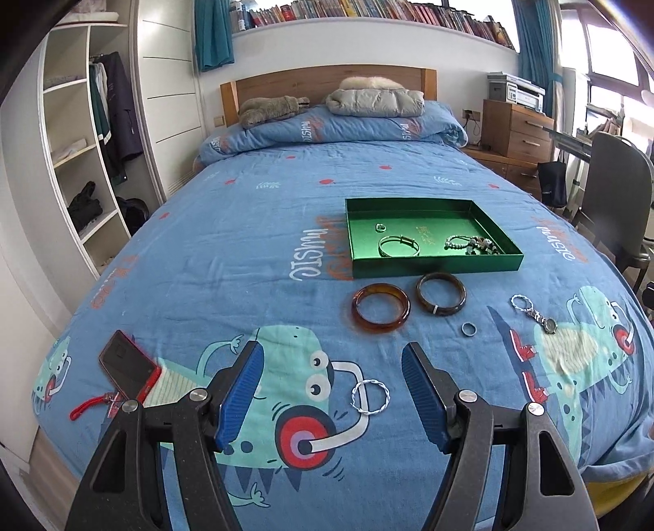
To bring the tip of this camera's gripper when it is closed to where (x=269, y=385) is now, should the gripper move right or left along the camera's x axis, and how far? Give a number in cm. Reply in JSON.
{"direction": "left", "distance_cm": 6.9}

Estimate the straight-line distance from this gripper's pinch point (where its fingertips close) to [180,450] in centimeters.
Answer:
9.4

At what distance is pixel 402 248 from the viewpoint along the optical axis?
1.354ft

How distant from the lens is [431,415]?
0.246 feet

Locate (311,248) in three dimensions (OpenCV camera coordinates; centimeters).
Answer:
(-3.7, -5.2, 43.2)

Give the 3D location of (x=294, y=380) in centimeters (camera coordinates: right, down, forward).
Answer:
(-4.2, 11.3, 25.8)

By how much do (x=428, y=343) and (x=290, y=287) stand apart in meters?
0.206

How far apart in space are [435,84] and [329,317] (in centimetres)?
189.7

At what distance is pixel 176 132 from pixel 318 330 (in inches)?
66.43

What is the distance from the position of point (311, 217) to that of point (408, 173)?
43.0cm

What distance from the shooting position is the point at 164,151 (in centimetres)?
112.8

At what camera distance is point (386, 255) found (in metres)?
0.394

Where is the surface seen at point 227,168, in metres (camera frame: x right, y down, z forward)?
(-0.483, -0.505, 1.009)

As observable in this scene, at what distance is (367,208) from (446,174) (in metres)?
0.465

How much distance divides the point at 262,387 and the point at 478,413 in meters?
0.244

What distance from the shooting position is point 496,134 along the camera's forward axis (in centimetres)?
137.7

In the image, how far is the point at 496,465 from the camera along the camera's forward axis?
15.6 cm

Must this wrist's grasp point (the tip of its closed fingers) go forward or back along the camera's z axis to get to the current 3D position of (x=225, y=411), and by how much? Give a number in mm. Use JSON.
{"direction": "back", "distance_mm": 62}

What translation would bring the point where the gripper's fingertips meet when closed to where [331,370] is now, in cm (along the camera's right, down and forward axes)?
(-0.1, 6.7, 13.4)

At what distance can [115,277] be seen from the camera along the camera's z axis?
17.47 inches

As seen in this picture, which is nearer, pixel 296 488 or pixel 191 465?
pixel 191 465

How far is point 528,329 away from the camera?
265 millimetres

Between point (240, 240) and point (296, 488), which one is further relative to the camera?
point (240, 240)

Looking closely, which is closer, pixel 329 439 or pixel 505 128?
pixel 329 439

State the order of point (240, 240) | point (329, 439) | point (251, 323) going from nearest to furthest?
point (329, 439) < point (251, 323) < point (240, 240)

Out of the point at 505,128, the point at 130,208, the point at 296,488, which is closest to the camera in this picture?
the point at 296,488

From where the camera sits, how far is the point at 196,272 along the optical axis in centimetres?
41.5
